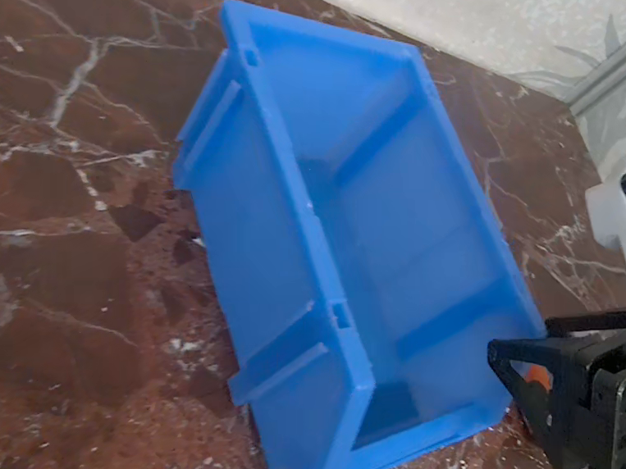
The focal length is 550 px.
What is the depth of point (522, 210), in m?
0.603
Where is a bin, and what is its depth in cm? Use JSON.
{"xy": [352, 256], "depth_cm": 42.4}
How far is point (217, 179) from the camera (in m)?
0.332
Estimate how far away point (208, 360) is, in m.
0.324
